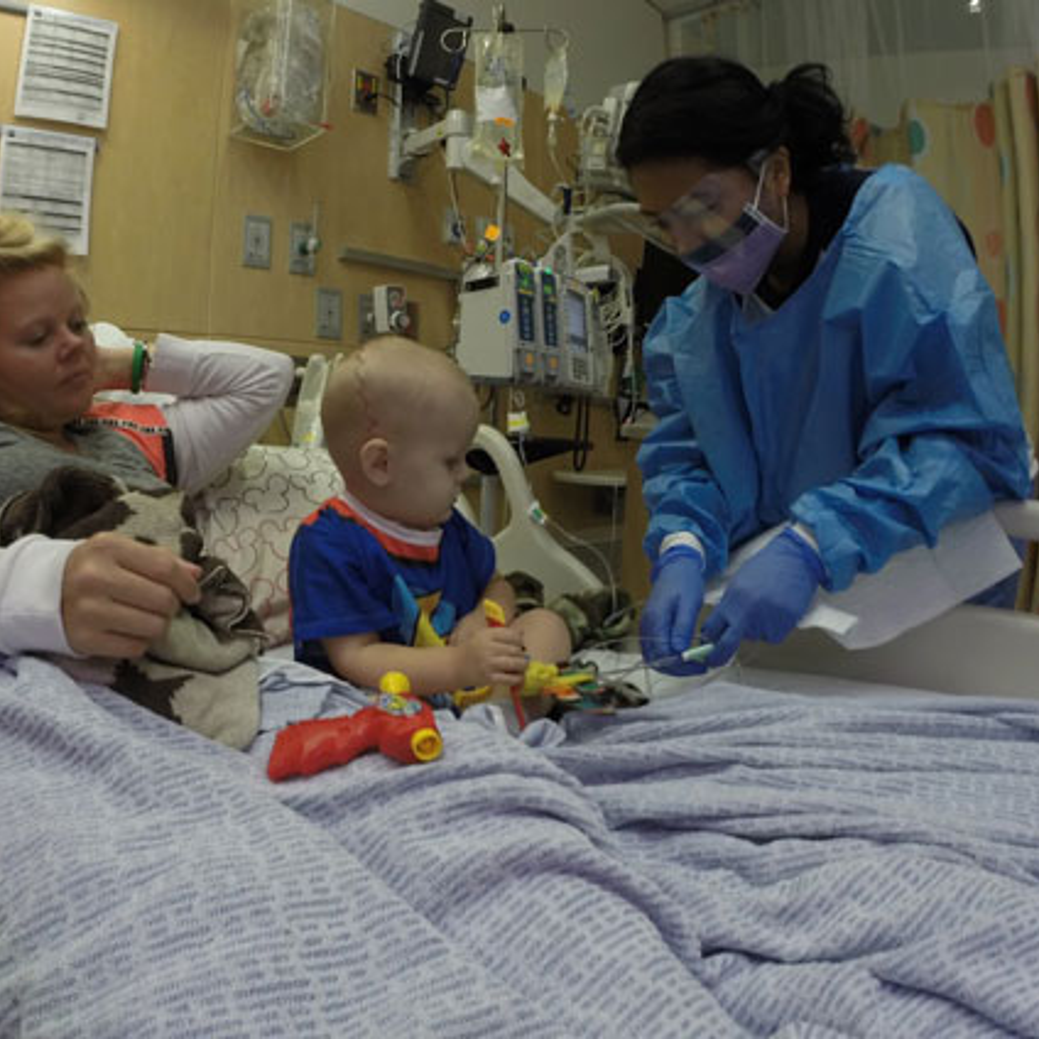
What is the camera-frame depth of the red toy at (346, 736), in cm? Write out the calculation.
Edges: (266, 765), (443, 741)
Physical size across the line of sight: about 17.1 cm
Apparent size = sqrt((443 - 266)^2 + (765 - 741)^2) = 179 px
Focal length: about 840 px
Distance from the camera = focal length * physical size / apparent size = 840 * 17.1 / 179 = 80.2 cm
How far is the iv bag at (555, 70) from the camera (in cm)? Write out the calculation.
Edges: (557, 30), (556, 120)
Physical size across the line of sight: about 32.4 cm
Apparent size = sqrt((557 - 556)^2 + (120 - 30)^2) = 90 px
Distance from the camera = focal length * physical size / apparent size = 840 * 32.4 / 90 = 302.4 cm
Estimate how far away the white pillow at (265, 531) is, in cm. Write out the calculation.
Edges: (328, 457), (267, 643)
Physical size across the line of sight: about 38.7 cm
Apparent size = sqrt((328 - 267)^2 + (643 - 457)^2) = 196 px
Distance from the camera = focal length * physical size / apparent size = 840 * 38.7 / 196 = 165.9 cm
